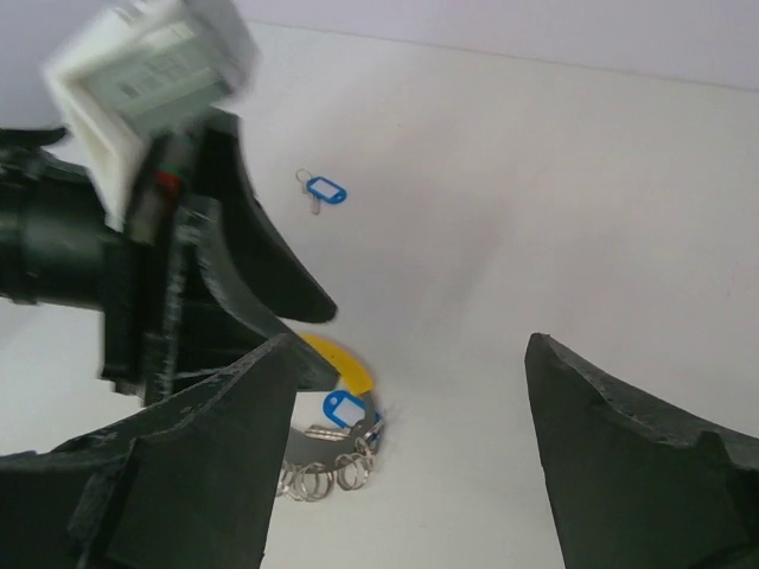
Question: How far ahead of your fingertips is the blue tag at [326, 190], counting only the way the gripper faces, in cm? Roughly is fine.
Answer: 31 cm from the fingertips.

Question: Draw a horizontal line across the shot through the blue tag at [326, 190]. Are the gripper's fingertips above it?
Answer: No.

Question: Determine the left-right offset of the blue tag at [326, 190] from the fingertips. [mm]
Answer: 86 mm to the left, roughly.

